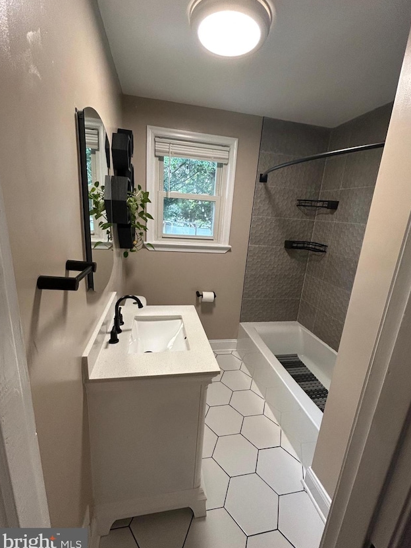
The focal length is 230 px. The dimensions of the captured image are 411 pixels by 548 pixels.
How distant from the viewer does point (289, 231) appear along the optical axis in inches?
96.1

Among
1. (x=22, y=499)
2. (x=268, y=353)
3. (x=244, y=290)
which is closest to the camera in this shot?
(x=22, y=499)

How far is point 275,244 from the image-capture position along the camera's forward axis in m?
2.45

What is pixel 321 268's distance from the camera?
236cm

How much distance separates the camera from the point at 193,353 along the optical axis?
116 cm

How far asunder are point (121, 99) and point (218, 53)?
96cm

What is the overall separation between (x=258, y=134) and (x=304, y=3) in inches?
45.5

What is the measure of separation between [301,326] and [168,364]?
2.00m

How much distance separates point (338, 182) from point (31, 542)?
2721 millimetres

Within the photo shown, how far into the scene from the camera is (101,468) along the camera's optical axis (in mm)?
1074

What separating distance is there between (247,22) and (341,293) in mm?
1979

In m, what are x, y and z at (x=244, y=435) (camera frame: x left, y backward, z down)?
(-0.27, -1.66, 1.15)

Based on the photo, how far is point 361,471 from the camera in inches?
16.7

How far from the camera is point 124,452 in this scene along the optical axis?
1.08 m

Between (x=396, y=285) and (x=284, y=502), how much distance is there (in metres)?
1.52

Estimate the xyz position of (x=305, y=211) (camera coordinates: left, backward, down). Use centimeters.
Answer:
(-104, -244, -65)

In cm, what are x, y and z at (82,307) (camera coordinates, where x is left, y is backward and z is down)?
(47, -89, 13)

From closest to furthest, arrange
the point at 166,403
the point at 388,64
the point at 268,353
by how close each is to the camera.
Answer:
1. the point at 166,403
2. the point at 388,64
3. the point at 268,353

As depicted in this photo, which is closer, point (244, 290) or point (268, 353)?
point (268, 353)

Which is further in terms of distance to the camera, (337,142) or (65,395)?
(337,142)

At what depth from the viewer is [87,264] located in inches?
28.0

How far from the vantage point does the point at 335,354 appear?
2104mm

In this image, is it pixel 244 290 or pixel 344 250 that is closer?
pixel 344 250
